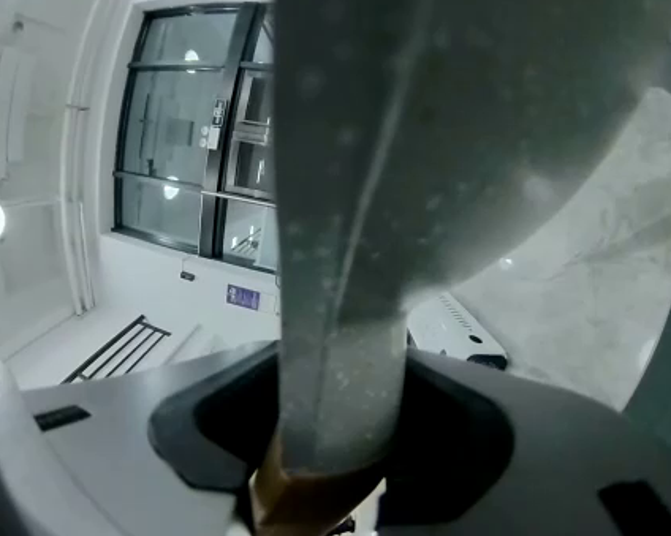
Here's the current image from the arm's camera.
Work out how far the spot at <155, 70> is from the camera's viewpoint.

7.2 feet

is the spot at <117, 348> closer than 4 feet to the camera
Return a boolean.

False

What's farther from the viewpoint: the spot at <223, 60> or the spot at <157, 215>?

The spot at <157, 215>

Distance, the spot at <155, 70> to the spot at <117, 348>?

13.0 feet

